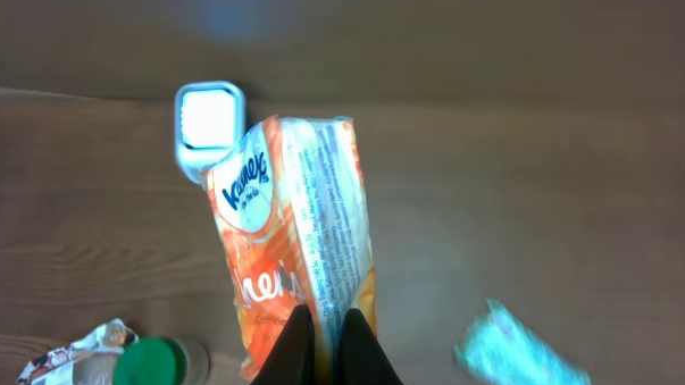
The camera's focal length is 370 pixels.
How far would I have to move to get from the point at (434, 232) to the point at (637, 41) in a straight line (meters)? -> 0.332 meters
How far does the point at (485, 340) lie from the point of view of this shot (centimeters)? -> 42.4 centimeters
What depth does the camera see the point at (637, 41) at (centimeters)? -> 43.9 centimeters
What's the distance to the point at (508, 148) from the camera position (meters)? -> 0.516 meters
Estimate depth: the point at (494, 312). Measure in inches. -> 17.1 inches
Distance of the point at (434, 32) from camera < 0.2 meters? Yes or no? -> no
